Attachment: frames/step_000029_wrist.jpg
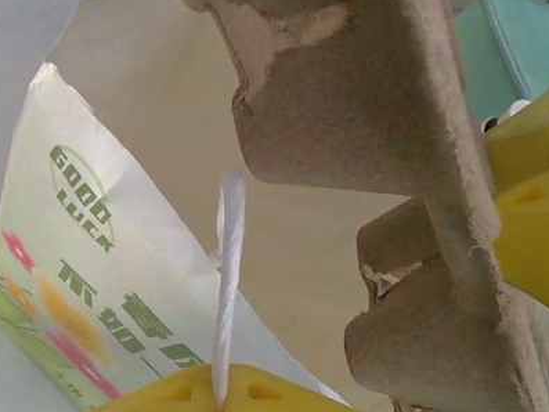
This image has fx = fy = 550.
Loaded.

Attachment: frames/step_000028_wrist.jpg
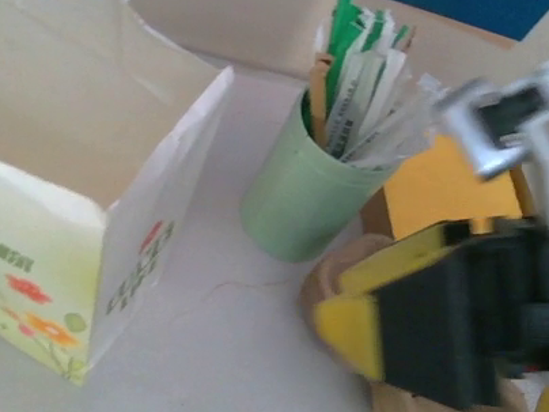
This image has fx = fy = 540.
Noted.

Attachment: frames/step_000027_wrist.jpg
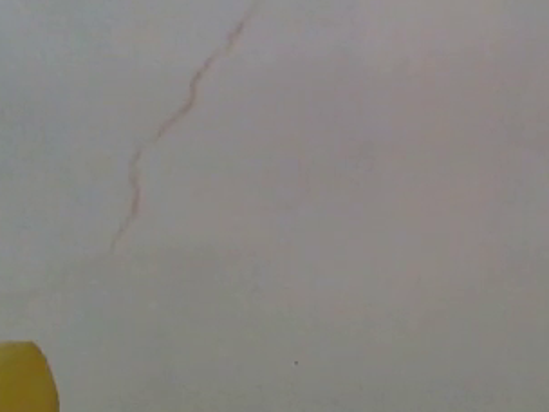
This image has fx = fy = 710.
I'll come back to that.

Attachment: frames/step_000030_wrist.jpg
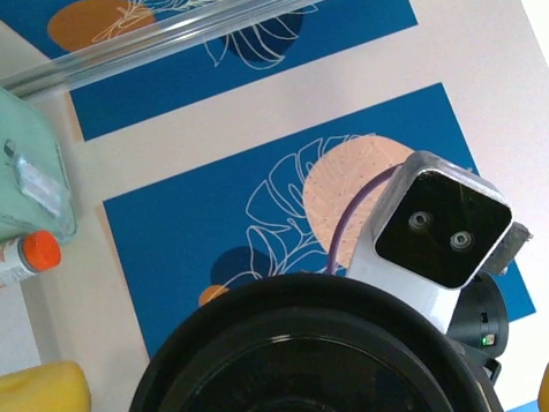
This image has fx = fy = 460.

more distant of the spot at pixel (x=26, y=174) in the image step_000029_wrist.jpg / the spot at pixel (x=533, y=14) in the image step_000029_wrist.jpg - the spot at pixel (x=533, y=14) in the image step_000029_wrist.jpg
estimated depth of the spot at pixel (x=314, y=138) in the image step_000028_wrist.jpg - 0.462 meters
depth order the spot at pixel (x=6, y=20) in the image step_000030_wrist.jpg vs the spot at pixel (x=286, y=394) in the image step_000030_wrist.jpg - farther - the spot at pixel (x=6, y=20) in the image step_000030_wrist.jpg
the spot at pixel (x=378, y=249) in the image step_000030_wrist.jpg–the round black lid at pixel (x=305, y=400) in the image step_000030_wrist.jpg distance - 0.088 meters
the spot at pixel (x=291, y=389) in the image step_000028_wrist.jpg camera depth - 0.471 meters
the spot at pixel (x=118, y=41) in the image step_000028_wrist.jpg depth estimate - 0.291 meters
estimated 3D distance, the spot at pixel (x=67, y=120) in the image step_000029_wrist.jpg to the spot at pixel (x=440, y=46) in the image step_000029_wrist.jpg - 0.109 meters
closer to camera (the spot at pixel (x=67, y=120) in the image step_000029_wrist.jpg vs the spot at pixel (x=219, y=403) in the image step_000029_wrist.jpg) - the spot at pixel (x=219, y=403) in the image step_000029_wrist.jpg
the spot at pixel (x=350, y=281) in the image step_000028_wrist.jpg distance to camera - 0.298 meters
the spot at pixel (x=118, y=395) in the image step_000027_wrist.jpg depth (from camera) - 0.182 meters
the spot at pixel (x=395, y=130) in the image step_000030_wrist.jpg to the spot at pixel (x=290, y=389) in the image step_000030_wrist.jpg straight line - 0.717 meters
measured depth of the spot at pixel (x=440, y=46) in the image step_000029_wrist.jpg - 0.075 meters
